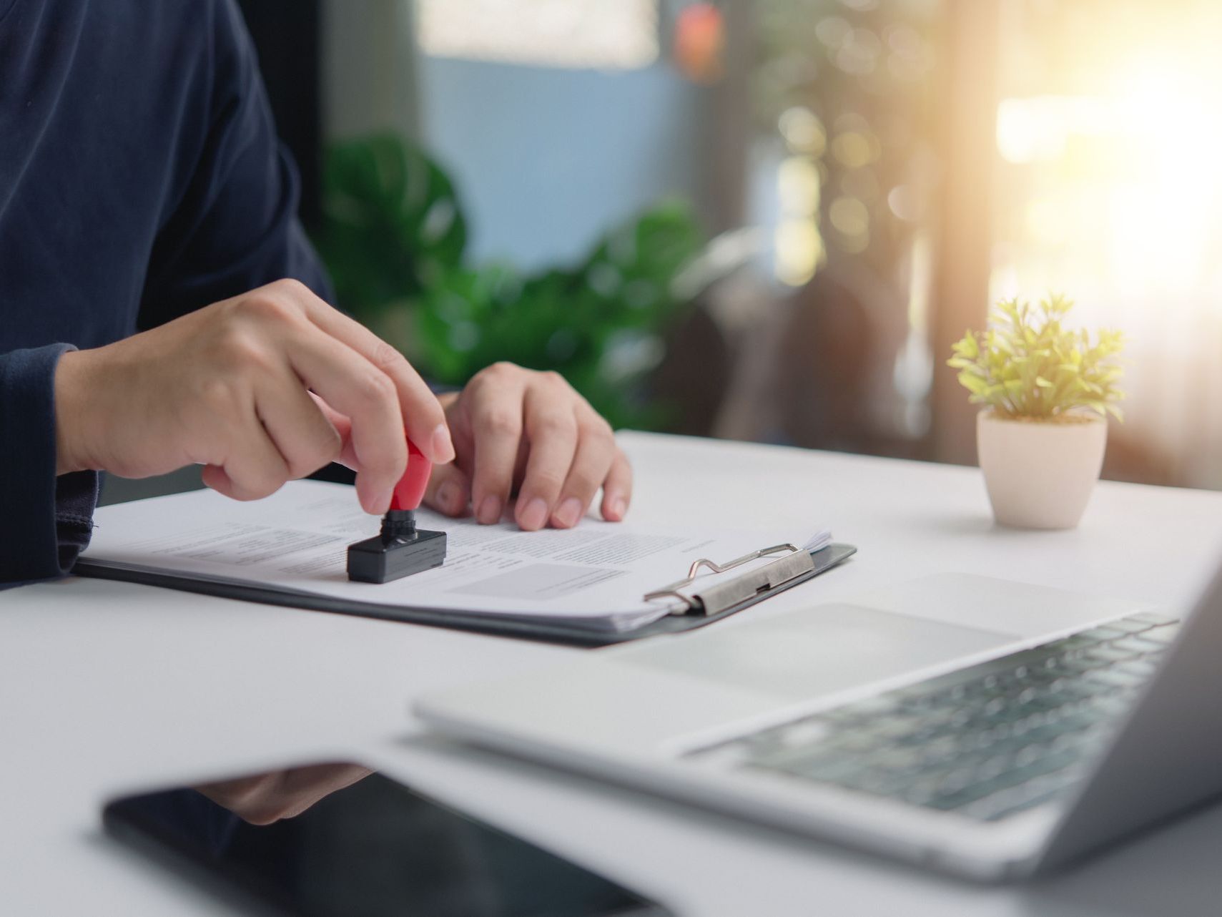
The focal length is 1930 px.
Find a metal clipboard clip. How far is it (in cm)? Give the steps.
Position in the image: (739, 584)
Edge pixels: (646, 601), (814, 559)
Size in the image = sqrt((814 - 646)**2 + (601 - 559)**2) = 173 px
Actual size ~ 7.0 cm
Depth = focal length * actual size / size in the image = 1930 * 7.0 / 173 = 78.1 cm
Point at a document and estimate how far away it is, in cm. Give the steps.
Position in the image: (470, 566)
Edge pixels: (96, 529), (811, 548)
Size in the image = sqrt((811 - 96)**2 + (548 - 529)**2) = 715 px
Actual size ~ 31.6 cm
Depth = focal length * actual size / size in the image = 1930 * 31.6 / 715 = 85.3 cm
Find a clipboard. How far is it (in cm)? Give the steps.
Position in the image: (530, 629)
Edge pixels: (79, 574), (854, 549)
Size in the image = sqrt((854 - 79)**2 + (574 - 549)**2) = 775 px
Actual size ~ 31.1 cm
Depth = focal length * actual size / size in the image = 1930 * 31.1 / 775 = 77.4 cm
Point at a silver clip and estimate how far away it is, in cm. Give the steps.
Position in the image: (716, 570)
Edge pixels: (646, 598), (794, 544)
Size in the image = sqrt((794 - 646)**2 + (598 - 544)**2) = 158 px
Actual size ~ 6.2 cm
Depth = focal length * actual size / size in the image = 1930 * 6.2 / 158 = 75.7 cm
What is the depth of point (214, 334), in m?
0.786
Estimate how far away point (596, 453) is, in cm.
95.0
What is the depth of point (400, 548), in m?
0.811
